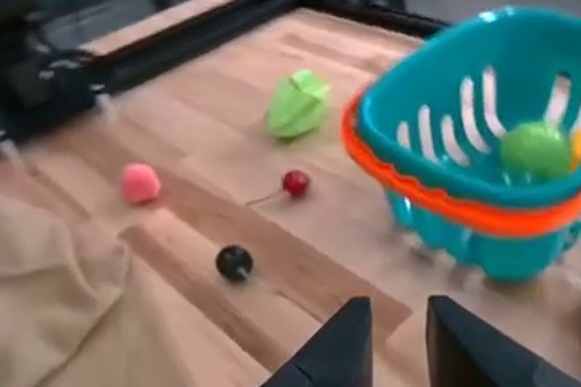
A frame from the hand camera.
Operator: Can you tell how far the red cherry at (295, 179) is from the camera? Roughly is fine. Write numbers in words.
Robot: four hundred eight millimetres
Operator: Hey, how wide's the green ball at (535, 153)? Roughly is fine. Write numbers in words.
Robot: forty-nine millimetres
